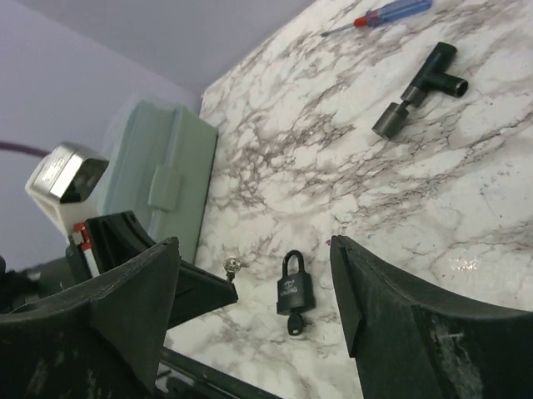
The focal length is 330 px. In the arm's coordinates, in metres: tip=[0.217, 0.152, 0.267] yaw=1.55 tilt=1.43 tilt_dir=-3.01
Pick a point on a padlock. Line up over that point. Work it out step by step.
Padlock: at (295, 287)
Going straight down, the gripper lands at: (470, 309)
Offset right in the image ≈ -0.197 m
Offset up in the image ≈ 0.054 m
Image right, in the arm's axes = (cos(yaw), sin(yaw)) = (cos(1.55), sin(1.55)) = (0.021, 1.000)
Image up, in the arm's axes = (-sin(yaw), cos(yaw)) = (-1.000, 0.021)
Move = offset right × image right + offset up × image up = -0.197 × (0.021, 1.000) + 0.054 × (-1.000, 0.021) = (-0.058, -0.196) m
New position = tip + move = (0.217, 0.152) + (-0.058, -0.196) = (0.159, -0.044) m
Distance to move = √((-0.058)² + (-0.196)²) = 0.204 m
Already lined up (within 0.02 m)? 0.204 ≥ 0.02, so no
